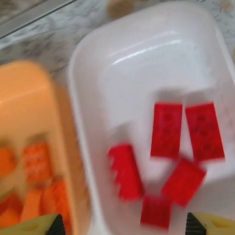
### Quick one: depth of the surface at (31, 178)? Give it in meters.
Somewhere near 0.317 m.

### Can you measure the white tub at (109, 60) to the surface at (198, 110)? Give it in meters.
That's roughly 0.125 m.

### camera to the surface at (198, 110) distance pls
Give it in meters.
Looks like 0.272 m.

